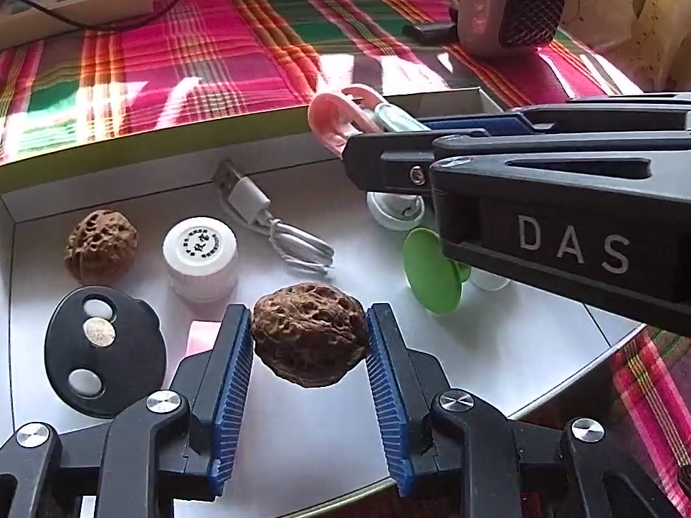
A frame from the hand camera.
### Does the brown wrinkled walnut near x=308, y=330 measure narrower than 4 cm? (Y/N)
Y.

### To reach where the brown wrinkled walnut near x=308, y=330 sits, must the pink clip near x=336, y=117 move closer to the camera or farther from the camera?
Closer.

### Should the brown wrinkled walnut near x=308, y=330 go down or up in the frame in order to reach the pink clip near x=336, y=117?
Up.

